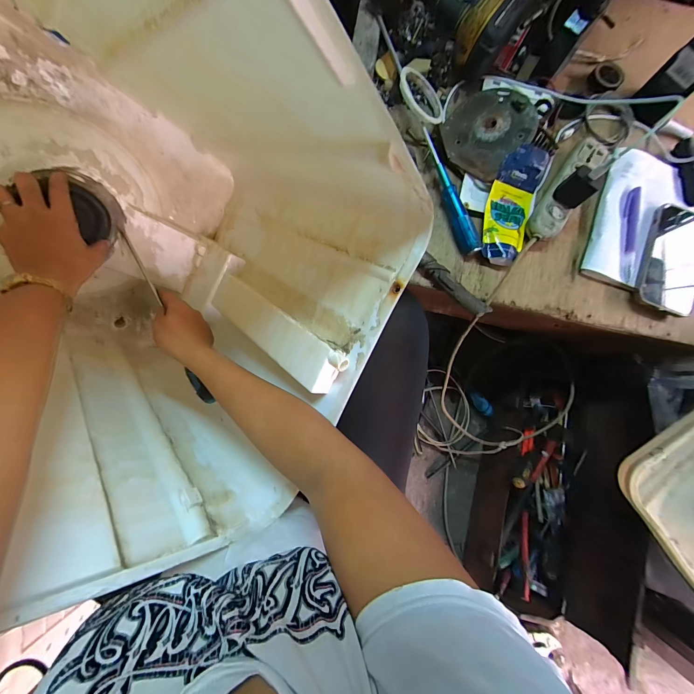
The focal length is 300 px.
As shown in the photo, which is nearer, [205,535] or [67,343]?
[205,535]

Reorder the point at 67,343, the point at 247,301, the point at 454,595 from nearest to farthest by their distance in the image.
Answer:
the point at 454,595, the point at 247,301, the point at 67,343

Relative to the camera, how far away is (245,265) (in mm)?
523

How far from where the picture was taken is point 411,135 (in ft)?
1.573

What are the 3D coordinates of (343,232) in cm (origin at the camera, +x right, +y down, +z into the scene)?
(-0.4, -14.9, 39.4)

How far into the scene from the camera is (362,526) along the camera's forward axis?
0.224 meters

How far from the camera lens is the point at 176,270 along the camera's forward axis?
0.554 meters

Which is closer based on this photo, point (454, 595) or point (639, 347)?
point (454, 595)

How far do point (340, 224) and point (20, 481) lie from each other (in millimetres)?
383

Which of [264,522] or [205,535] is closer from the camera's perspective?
[205,535]

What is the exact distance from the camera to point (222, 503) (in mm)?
359

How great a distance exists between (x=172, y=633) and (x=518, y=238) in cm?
56.1

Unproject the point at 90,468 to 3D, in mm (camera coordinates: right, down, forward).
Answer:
(-263, 125, 311)

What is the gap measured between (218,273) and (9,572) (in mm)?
414

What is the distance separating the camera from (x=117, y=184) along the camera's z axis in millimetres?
454

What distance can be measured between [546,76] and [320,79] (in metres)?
0.492

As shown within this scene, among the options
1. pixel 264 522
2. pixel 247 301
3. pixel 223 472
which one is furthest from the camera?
pixel 247 301

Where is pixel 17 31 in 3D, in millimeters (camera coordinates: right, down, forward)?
(-393, -375, 361)

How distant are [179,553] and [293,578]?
13.7cm

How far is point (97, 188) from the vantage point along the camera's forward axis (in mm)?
435

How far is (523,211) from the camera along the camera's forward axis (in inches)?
17.75

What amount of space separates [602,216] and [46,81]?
77.9 centimetres

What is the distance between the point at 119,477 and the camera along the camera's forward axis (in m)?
0.329
